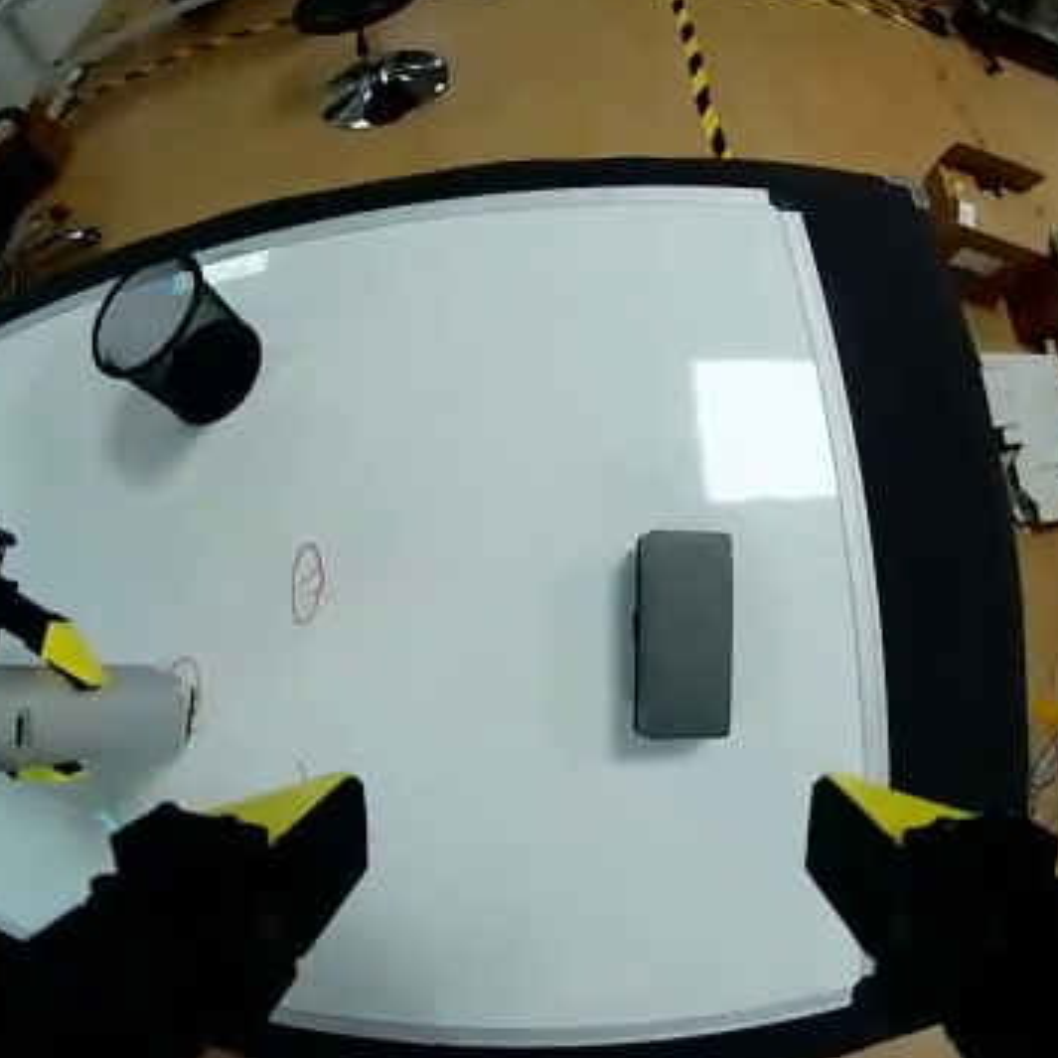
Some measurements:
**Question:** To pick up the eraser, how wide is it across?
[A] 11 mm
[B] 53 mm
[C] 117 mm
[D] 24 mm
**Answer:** B

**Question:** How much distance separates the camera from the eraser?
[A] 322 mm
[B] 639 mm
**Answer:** A

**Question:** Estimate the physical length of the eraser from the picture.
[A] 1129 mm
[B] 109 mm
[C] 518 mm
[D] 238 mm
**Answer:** B

